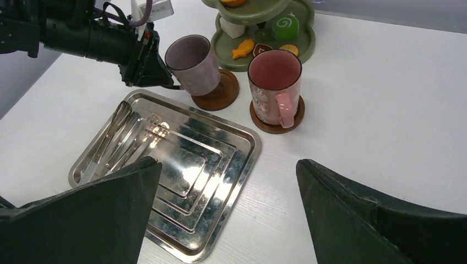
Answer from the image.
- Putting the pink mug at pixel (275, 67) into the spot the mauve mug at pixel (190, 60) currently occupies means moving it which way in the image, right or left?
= left
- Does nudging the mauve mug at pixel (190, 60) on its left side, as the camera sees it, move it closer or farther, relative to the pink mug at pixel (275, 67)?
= closer
